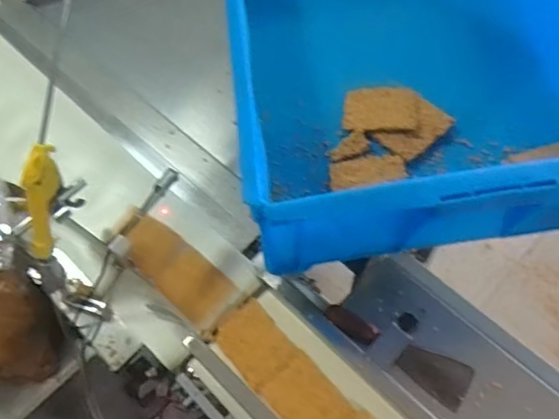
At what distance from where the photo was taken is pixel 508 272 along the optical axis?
4.738ft

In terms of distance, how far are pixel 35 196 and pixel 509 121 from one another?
22.72 inches

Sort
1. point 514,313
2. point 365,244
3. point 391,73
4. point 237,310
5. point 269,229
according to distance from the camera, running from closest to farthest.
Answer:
point 269,229 < point 365,244 < point 237,310 < point 391,73 < point 514,313

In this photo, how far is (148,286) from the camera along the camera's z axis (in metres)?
0.684

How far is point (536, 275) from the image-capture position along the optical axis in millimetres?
1430

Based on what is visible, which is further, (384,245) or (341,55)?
(341,55)

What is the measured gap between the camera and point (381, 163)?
0.642m

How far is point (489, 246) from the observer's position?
1.488 meters

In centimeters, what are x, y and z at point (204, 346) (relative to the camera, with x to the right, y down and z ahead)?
(-8.9, 16.3, 63.5)

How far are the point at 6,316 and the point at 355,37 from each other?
1.988ft

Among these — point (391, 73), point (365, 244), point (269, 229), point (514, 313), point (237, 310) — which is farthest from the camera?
point (514, 313)

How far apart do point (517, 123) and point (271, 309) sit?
386 millimetres

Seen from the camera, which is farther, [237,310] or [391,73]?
[391,73]

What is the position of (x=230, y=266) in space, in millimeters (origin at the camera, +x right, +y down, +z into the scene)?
(-63, 73, 687)

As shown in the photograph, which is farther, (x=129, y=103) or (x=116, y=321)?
(x=129, y=103)

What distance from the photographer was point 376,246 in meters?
0.574

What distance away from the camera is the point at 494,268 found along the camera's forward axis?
1454 millimetres

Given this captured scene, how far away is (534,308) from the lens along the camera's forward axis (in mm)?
1382

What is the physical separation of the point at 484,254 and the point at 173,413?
3.021ft

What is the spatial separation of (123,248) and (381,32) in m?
0.488

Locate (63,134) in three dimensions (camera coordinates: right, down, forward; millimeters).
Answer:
(-318, -110, 789)

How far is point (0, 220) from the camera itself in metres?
0.607

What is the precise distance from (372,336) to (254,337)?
13.9 centimetres
